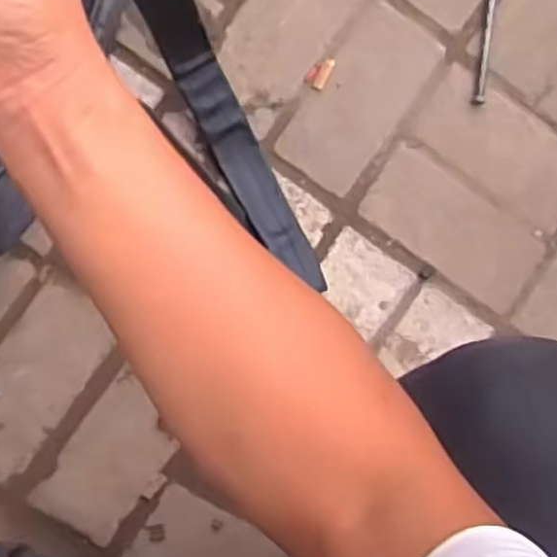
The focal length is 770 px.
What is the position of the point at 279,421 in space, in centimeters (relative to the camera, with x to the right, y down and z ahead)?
(0.1, 5.9, 32.3)

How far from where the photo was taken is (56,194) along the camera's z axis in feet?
1.018

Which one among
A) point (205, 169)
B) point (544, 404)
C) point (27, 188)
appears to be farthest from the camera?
point (205, 169)

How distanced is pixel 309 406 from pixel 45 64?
0.168 meters

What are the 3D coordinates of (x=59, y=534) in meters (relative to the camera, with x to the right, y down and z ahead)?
(-0.199, 0.235, 0.735)

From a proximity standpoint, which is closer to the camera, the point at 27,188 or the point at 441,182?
the point at 27,188

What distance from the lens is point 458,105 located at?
0.736 meters

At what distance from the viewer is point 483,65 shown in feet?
2.417

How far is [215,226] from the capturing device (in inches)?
12.45

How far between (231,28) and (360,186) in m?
0.192

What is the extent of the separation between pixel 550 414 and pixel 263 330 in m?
0.162

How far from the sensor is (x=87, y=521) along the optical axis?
2.422 feet

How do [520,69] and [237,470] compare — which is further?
[520,69]

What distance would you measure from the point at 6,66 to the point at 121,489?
536mm

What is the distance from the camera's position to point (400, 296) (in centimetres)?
75.0

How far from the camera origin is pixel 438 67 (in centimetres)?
73.3

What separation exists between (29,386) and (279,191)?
291 millimetres

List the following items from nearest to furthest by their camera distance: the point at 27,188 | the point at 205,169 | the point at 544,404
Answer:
the point at 27,188
the point at 544,404
the point at 205,169

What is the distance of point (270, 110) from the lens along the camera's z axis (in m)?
0.730

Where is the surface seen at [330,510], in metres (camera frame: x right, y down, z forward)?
(0.023, 0.099, 0.329)

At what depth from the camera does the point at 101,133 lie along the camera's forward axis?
0.995 feet

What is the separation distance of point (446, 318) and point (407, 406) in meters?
0.412

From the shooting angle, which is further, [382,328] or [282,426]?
[382,328]
